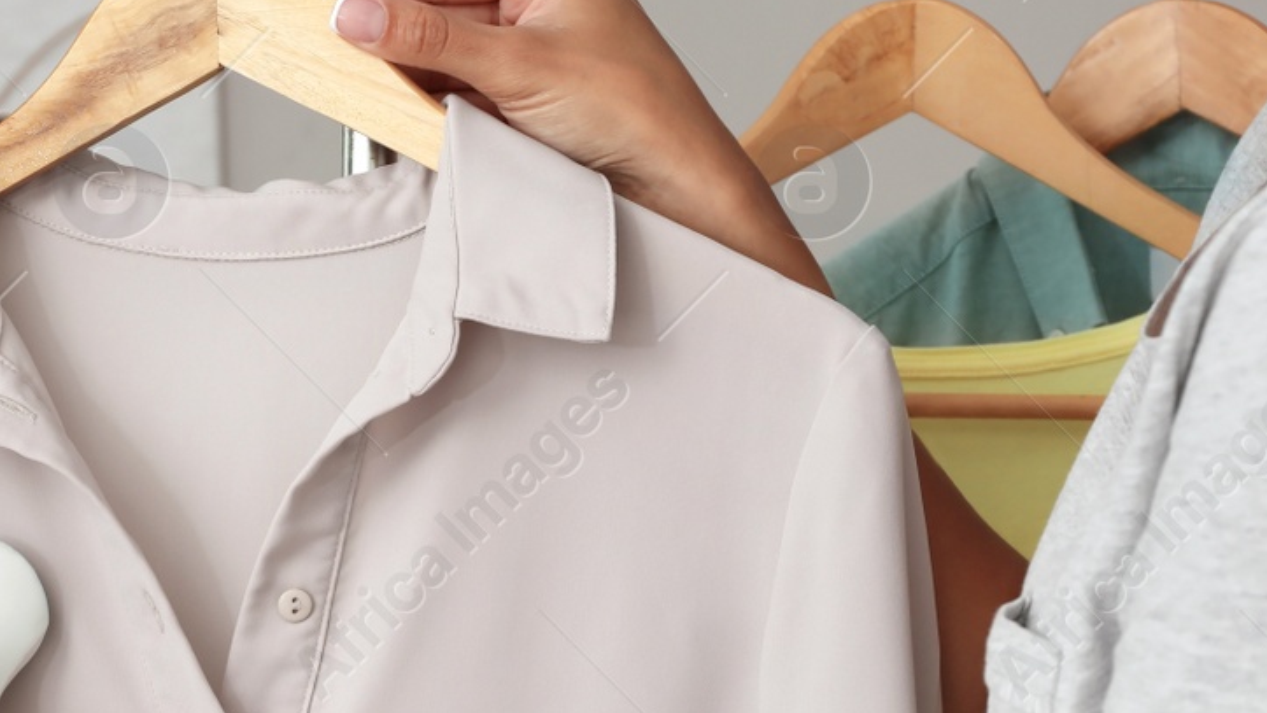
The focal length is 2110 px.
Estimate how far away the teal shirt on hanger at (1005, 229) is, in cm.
138.8
